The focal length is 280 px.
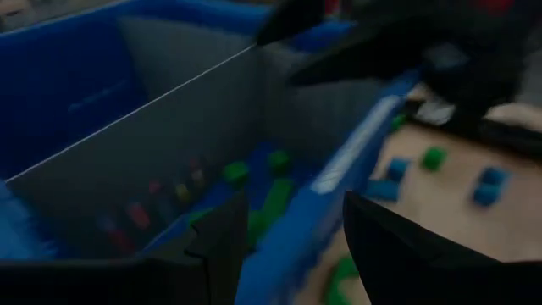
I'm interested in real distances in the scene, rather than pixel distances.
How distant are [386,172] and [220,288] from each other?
429 mm

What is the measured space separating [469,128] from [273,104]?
38.2 centimetres

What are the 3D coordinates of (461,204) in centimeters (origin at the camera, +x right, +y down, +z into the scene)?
(29.1, 7.6, 41.8)

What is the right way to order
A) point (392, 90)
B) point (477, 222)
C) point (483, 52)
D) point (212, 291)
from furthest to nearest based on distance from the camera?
point (477, 222)
point (392, 90)
point (483, 52)
point (212, 291)

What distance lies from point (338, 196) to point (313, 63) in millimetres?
86

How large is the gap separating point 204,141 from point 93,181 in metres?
0.13

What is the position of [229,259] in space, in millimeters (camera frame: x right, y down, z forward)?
(-12, 29, 75)

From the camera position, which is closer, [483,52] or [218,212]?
[218,212]

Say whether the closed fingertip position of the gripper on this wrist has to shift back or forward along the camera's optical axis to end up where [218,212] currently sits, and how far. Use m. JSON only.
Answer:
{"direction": "back", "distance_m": 0.027}

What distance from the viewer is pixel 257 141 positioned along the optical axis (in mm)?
443

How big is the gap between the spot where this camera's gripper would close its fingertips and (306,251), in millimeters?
53

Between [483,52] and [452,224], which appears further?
[452,224]

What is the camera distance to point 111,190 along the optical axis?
0.940 ft

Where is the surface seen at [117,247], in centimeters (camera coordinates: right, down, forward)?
(-18.5, 11.0, 32.3)

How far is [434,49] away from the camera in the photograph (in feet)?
0.53

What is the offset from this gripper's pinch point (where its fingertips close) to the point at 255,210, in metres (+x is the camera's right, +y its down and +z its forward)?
(-0.034, 0.055, 0.259)

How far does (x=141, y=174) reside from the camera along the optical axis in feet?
1.01

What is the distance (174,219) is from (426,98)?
0.55 metres

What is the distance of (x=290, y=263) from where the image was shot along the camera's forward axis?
139 mm

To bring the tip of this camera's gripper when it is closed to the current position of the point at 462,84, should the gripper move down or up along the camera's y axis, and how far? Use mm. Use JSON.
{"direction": "up", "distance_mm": 62}

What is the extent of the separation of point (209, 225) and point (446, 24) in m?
0.16

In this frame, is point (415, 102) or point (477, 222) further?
point (415, 102)

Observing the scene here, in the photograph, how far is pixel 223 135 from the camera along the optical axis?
371 mm

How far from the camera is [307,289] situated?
0.34 metres

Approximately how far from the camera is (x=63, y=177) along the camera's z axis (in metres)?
0.24

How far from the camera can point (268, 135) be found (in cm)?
43.9

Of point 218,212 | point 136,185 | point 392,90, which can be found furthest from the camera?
point 136,185
